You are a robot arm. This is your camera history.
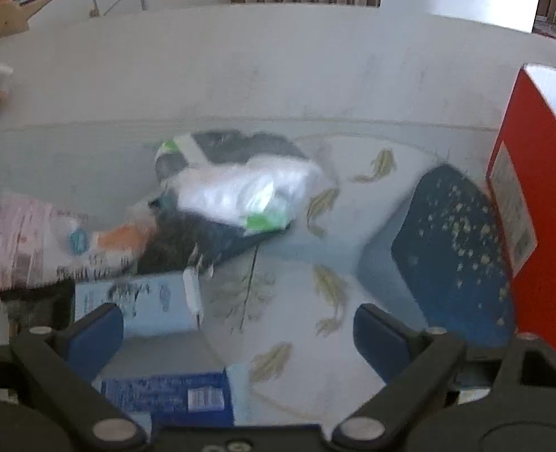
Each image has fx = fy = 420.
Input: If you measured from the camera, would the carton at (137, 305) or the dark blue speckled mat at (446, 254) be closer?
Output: the carton
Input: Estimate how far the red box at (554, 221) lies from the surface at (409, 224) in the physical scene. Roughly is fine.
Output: 5 inches
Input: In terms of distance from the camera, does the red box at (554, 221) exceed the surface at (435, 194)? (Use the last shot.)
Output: no
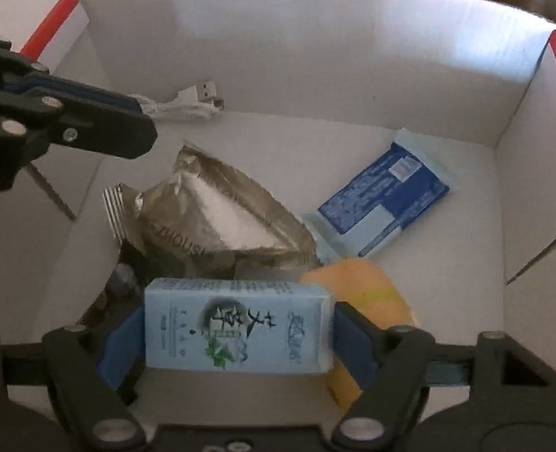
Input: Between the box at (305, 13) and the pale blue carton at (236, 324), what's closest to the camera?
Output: the pale blue carton
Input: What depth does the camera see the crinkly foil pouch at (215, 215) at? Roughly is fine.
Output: 8 inches
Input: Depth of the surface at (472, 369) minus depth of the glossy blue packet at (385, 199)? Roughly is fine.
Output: -6 inches
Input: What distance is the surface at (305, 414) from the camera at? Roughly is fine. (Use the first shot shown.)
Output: 9 inches
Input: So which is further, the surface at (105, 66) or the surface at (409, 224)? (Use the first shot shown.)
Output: the surface at (105, 66)
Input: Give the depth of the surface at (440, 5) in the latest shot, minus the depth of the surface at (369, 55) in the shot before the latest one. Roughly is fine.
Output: -11 inches
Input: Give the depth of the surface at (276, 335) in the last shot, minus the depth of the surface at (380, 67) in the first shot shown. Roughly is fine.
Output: -13 inches
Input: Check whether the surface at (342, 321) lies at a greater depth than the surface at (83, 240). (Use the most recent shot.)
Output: no
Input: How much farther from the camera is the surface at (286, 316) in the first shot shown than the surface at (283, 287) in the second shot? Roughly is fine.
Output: 5 inches
